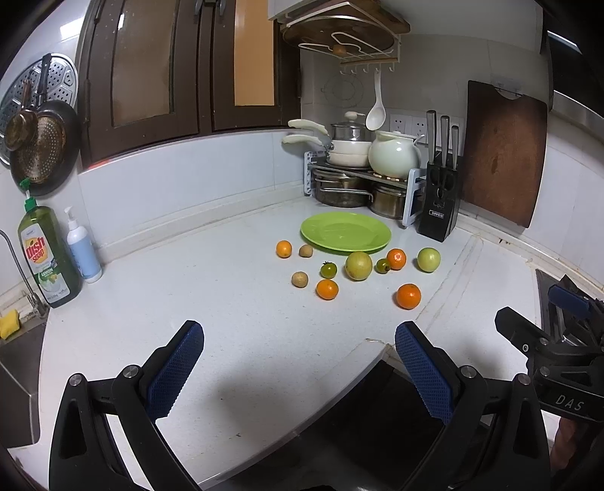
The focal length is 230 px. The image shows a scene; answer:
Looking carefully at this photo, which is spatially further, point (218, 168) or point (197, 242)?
point (218, 168)

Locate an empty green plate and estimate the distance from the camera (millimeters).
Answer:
(345, 232), 567 millimeters

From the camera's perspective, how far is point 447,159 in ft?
1.439

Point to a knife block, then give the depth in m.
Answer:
(439, 206), 0.512 m

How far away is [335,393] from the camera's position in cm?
22.7

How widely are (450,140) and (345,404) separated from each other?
607 millimetres

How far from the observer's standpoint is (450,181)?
0.444 m

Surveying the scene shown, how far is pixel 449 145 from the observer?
453 millimetres

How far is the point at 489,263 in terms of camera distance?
17.45 inches

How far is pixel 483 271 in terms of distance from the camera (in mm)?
417

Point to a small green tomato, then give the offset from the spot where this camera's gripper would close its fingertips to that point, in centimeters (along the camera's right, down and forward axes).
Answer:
[382,265], offset (15.5, -1.9, 28.4)

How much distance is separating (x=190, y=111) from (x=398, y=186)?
0.621m

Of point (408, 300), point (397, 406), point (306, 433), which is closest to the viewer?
point (306, 433)

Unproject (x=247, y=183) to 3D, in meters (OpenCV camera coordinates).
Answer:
(-0.162, -0.227, 0.687)

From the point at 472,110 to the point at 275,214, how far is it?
693 mm

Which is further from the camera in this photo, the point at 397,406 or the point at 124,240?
the point at 124,240

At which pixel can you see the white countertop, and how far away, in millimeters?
(211, 302), 357 millimeters

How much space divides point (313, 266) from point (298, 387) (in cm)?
25.2

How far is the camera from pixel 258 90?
25.03 inches

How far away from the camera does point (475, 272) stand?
414mm

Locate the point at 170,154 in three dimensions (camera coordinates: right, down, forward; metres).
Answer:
(-0.333, -0.263, 0.492)
